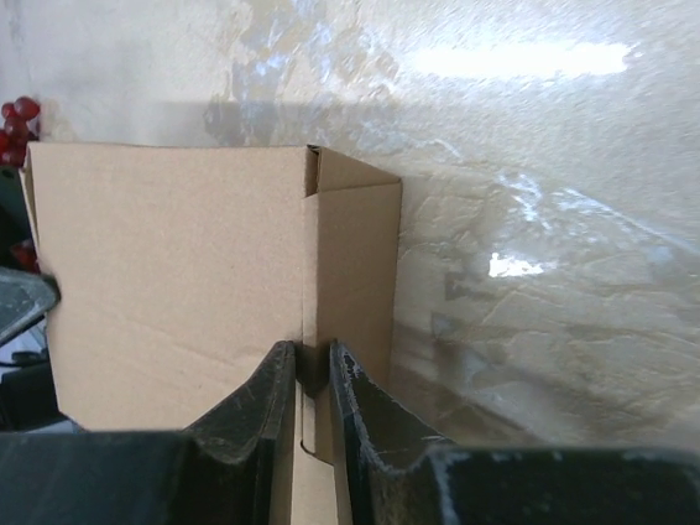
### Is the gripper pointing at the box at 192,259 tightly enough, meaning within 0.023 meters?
No

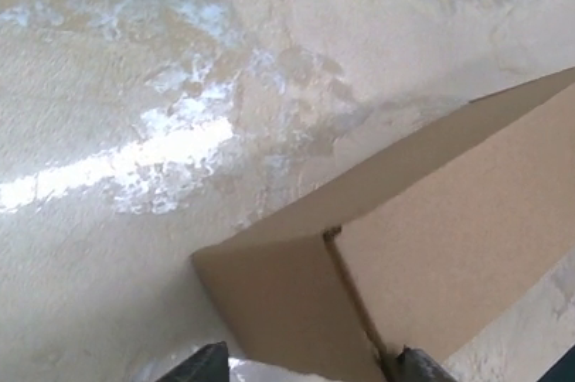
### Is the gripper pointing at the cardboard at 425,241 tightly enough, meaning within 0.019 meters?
No

